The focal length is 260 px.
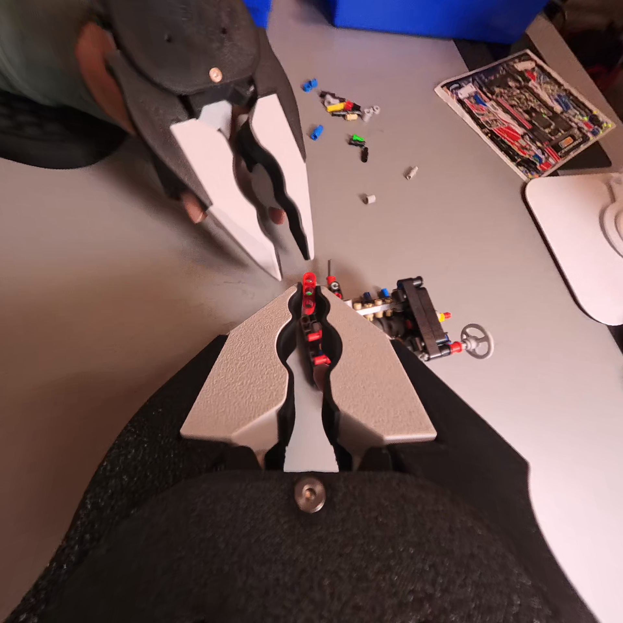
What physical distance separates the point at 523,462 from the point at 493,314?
115 millimetres

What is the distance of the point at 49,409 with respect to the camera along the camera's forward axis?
0.164 meters

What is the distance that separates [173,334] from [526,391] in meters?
0.280

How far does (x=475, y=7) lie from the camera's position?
0.321 m

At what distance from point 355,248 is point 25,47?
25.2 cm

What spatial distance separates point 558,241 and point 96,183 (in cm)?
42.9

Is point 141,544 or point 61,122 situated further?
point 61,122

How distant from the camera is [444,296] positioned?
0.229 m

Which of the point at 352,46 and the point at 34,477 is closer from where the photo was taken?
the point at 34,477

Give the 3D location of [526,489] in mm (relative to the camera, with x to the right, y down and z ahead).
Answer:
(154, 128, 187)

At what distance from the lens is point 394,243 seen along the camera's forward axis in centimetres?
23.9

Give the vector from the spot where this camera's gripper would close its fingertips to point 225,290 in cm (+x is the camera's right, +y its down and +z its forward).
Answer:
(-6.7, -0.2, 5.1)

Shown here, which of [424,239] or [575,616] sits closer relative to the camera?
[575,616]

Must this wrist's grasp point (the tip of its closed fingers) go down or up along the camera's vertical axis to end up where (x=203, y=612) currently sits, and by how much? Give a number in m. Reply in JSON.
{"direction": "down", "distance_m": 0.057}

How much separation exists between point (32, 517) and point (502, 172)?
1.561 ft

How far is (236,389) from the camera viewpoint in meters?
0.075

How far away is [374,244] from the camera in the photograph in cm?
23.5

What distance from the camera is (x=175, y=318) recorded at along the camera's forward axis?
0.629 feet

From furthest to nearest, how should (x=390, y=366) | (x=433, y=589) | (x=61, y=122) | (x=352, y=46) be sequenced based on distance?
1. (x=352, y=46)
2. (x=61, y=122)
3. (x=390, y=366)
4. (x=433, y=589)

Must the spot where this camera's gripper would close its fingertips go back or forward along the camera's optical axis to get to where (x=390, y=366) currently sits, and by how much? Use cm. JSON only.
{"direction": "back", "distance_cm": 7.0}

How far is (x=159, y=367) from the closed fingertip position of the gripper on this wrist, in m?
0.121

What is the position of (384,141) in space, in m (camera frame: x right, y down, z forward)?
(0.078, -0.180, 0.277)

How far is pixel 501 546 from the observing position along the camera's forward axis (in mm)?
43

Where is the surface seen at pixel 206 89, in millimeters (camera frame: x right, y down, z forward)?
(-55, -117, 138)

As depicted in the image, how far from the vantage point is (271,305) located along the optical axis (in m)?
0.113

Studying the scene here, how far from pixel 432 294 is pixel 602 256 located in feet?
0.645

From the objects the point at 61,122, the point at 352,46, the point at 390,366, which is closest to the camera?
the point at 390,366
